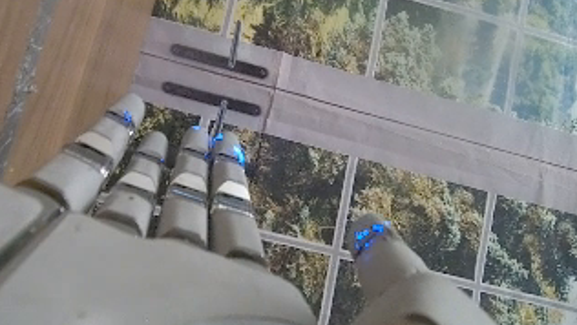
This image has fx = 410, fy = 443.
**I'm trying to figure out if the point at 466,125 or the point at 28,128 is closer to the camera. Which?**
The point at 28,128.

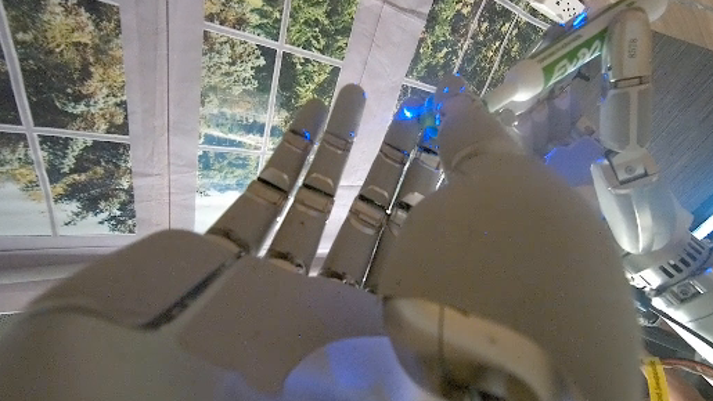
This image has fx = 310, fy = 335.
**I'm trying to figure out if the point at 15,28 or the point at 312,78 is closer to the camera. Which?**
The point at 15,28.

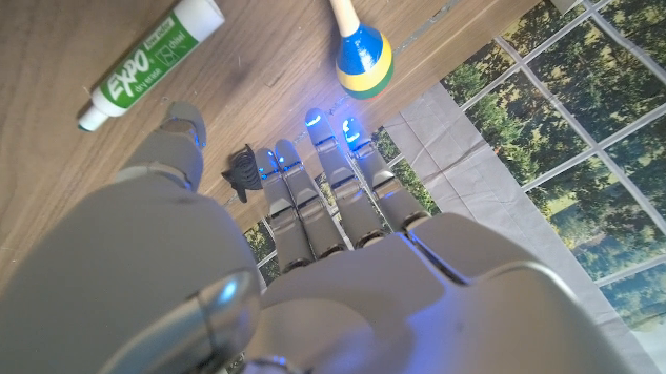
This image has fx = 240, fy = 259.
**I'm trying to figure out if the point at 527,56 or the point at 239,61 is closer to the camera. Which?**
The point at 239,61.

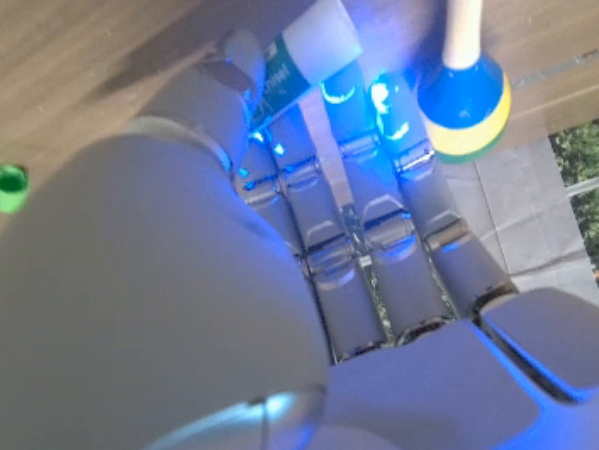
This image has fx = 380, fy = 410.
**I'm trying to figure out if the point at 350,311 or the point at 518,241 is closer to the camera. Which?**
The point at 350,311.

